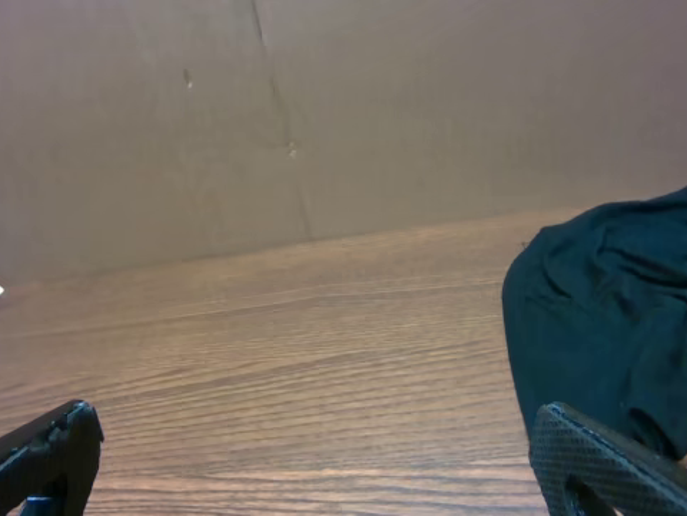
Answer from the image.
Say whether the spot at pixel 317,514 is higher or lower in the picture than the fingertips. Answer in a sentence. The spot at pixel 317,514 is lower in the picture.
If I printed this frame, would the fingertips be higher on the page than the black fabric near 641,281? No.
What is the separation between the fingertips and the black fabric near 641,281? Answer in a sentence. The straight-line distance between the gripper tips and the black fabric near 641,281 is 41.9 cm.
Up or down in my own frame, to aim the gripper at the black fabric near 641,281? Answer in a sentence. In the end effector's frame, pointing straight at the black fabric near 641,281 requires the gripper to move down.
